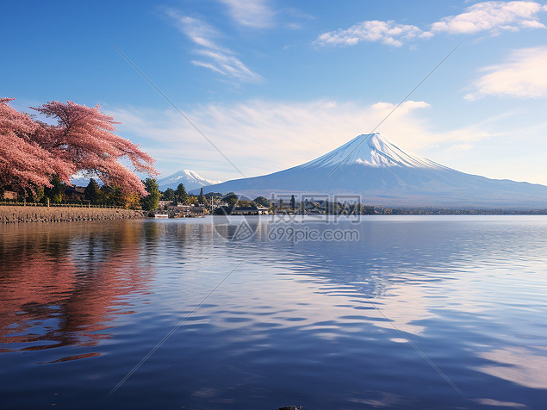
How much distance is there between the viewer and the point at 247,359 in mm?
6808

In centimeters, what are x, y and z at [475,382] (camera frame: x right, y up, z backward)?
(277, -243, -597)

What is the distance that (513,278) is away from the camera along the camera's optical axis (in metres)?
17.0

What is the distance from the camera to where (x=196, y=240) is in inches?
1516

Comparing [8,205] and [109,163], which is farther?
[8,205]

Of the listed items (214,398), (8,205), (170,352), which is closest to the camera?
(214,398)

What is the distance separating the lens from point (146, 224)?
7985 cm

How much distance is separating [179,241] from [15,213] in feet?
124

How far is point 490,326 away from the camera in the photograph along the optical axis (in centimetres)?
944

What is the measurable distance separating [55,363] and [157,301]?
16.7 ft

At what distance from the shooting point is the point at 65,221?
258 feet

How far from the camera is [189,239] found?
39242 millimetres

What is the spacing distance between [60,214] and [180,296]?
74134 millimetres

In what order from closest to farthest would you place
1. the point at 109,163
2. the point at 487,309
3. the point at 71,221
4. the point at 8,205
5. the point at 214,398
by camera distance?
the point at 214,398 < the point at 487,309 < the point at 109,163 < the point at 8,205 < the point at 71,221

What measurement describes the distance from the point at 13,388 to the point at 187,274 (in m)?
11.7

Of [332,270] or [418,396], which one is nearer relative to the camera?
[418,396]

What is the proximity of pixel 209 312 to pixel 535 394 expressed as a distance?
22.6 ft

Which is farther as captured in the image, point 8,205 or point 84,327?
point 8,205

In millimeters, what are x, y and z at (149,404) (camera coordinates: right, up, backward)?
(-1399, -2257, -5022)

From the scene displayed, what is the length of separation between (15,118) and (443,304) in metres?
33.0

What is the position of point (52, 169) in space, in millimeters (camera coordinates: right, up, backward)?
(-15258, 2446, -31492)

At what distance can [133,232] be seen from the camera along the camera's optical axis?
4970cm

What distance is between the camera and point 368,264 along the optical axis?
22075 millimetres
